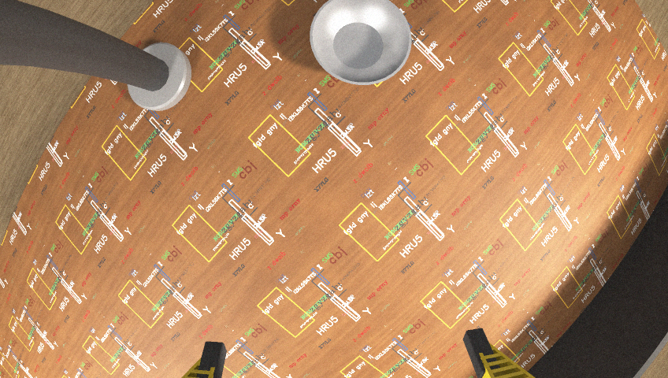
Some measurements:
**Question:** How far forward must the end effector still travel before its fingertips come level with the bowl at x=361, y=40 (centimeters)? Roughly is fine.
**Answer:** The bowl at x=361, y=40: 35 centimeters.

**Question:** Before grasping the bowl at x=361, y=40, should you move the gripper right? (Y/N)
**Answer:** Y

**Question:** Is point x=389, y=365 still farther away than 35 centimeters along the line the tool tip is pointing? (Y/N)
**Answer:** N

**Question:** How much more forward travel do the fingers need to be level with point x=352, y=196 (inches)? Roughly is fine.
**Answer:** Point x=352, y=196 is 11 inches ahead.

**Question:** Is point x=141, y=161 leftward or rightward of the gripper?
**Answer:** Left!

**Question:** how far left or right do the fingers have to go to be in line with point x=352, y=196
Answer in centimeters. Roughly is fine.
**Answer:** Around 3 centimeters to the right.

